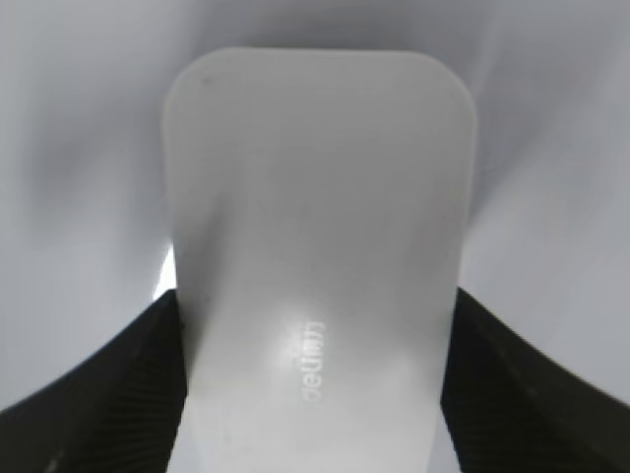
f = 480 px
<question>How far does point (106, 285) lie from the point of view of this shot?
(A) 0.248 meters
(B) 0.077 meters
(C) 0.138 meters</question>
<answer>C</answer>
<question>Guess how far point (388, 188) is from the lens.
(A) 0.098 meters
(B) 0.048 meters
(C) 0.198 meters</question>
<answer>A</answer>
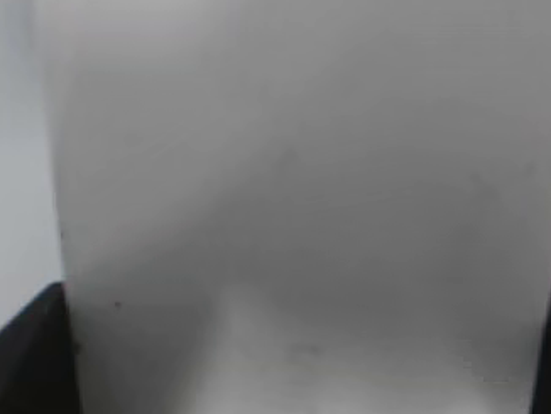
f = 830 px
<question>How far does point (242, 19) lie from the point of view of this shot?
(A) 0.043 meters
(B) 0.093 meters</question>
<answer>B</answer>
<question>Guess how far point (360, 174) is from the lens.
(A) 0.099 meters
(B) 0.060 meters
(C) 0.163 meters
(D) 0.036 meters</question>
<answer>A</answer>
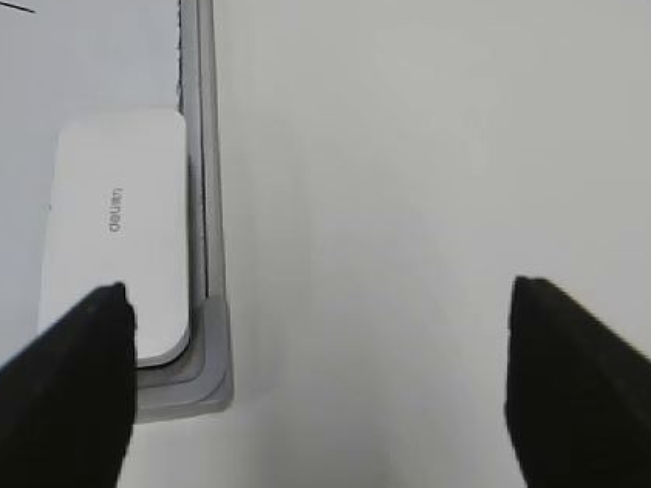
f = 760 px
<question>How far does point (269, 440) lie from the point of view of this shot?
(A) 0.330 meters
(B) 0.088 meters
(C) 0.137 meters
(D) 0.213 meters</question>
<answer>A</answer>
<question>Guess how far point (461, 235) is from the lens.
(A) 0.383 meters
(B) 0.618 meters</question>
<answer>A</answer>
